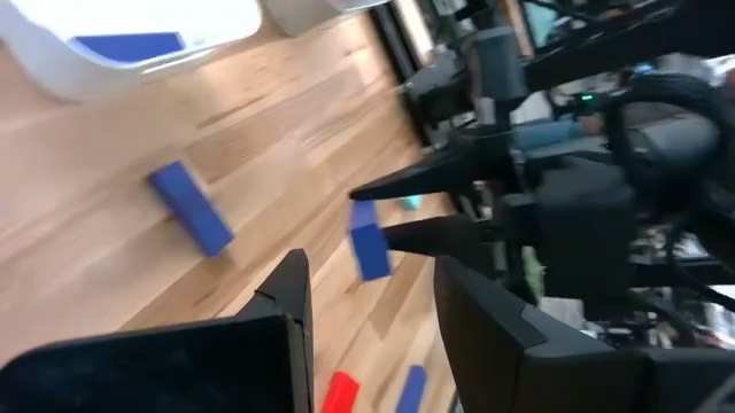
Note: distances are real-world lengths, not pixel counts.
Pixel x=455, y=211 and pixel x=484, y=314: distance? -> 613 mm
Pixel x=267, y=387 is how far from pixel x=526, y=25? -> 1664 mm
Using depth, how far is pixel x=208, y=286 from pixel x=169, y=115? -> 141 mm
